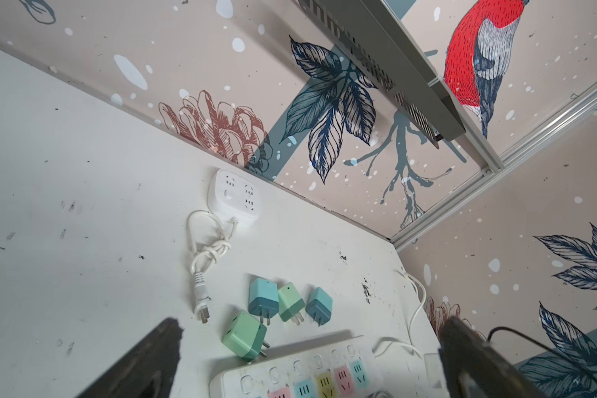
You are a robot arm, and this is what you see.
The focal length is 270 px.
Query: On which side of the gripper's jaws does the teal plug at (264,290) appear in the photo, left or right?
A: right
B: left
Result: B
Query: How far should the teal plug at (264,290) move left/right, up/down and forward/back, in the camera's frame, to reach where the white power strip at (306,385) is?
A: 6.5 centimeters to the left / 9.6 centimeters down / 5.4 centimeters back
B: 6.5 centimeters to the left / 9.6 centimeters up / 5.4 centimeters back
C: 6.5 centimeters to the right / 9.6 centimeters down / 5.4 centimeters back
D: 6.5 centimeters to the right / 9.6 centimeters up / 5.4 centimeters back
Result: C
